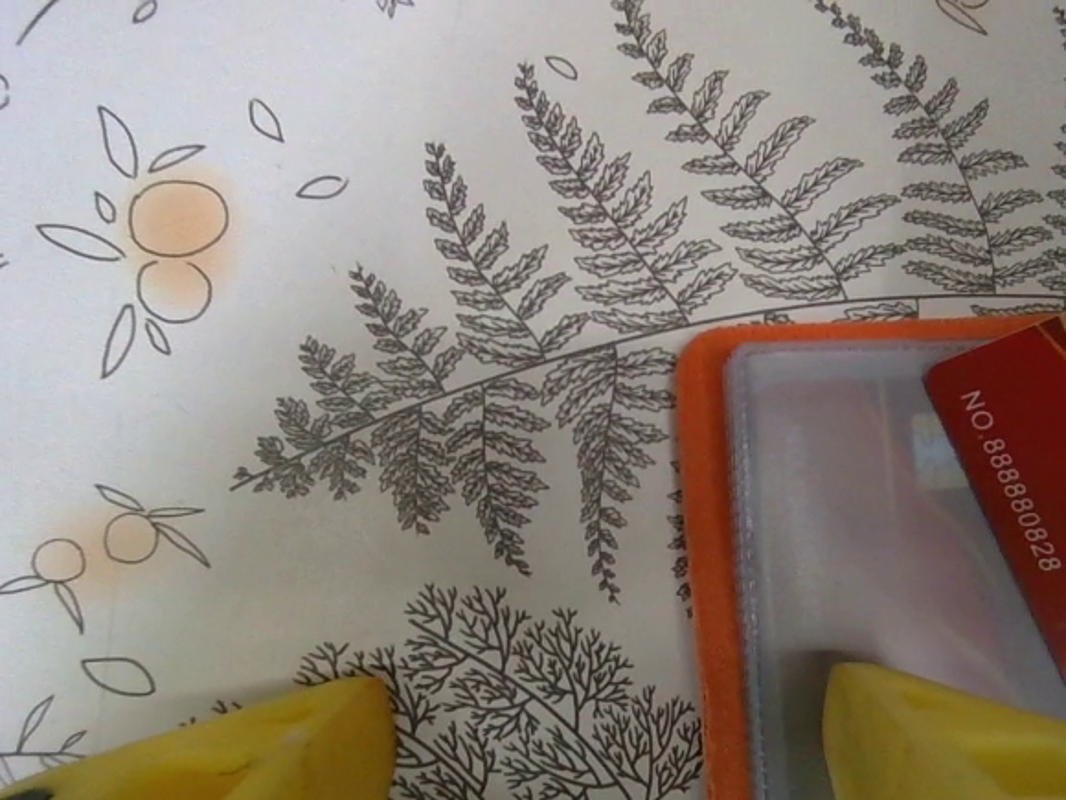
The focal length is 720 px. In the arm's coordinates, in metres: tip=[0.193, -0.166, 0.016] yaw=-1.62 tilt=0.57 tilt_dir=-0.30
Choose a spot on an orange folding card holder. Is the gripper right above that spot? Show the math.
Orange folding card holder: at (704, 455)
Going straight down, the gripper lands at: (601, 695)
Offset right in the image ≈ 0.014 m
Offset up in the image ≈ 0.034 m
Image right, in the arm's axes = (cos(yaw), sin(yaw)) = (cos(-1.62), sin(-1.62)) = (-0.049, -0.999)
Image up, in the arm's axes = (-sin(yaw), cos(yaw)) = (0.999, -0.049)
Move = offset right · image right + offset up · image up = 0.014 · (-0.049, -0.999) + 0.034 · (0.999, -0.049) = (0.033, -0.016) m
Target = tip + move = (0.193, -0.166) + (0.033, -0.016) = (0.226, -0.182) m
Distance to move = √(0.033² + (-0.016)²) = 0.037 m
Lined up (within 0.02 m)? 0.037 ≥ 0.02, so no
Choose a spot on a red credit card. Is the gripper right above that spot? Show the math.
Red credit card: at (1055, 412)
Going straight down, the gripper lands at: (601, 695)
Offset right in the image ≈ 0.061 m
Offset up in the image ≈ 0.038 m
Image right, in the arm's axes = (cos(yaw), sin(yaw)) = (cos(-1.62), sin(-1.62)) = (-0.049, -0.999)
Image up, in the arm's axes = (-sin(yaw), cos(yaw)) = (0.999, -0.049)
Move = offset right · image right + offset up · image up = 0.061 · (-0.049, -0.999) + 0.038 · (0.999, -0.049) = (0.035, -0.063) m
Target = tip + move = (0.193, -0.166) + (0.035, -0.063) = (0.228, -0.229) m
Distance to move = √(0.035² + (-0.063)²) = 0.072 m
Lined up (within 0.02 m)? 0.072 ≥ 0.02, so no
